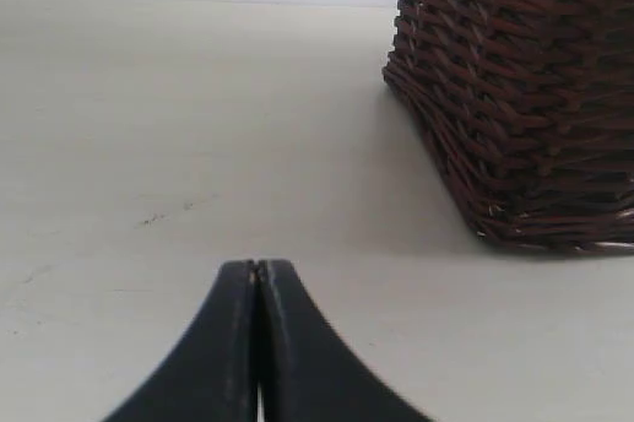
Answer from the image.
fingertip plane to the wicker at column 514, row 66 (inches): 9.5
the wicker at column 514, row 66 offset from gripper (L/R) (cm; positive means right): 15.1
